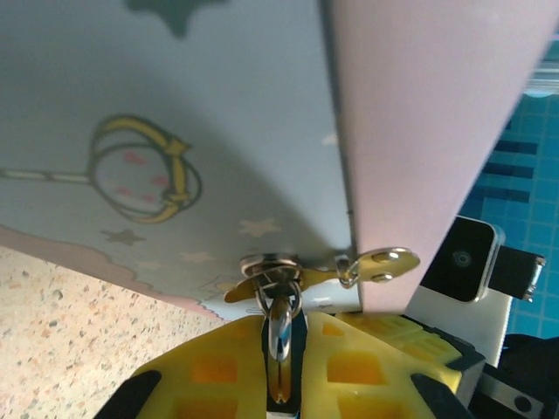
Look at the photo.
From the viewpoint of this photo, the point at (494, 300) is 0.17 m away.
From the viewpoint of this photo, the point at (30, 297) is 0.11 m away.
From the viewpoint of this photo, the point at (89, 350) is 0.14 m away.
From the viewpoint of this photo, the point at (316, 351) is 0.07 m away.
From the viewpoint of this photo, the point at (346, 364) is 0.07 m away.
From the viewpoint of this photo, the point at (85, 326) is 0.13 m away.
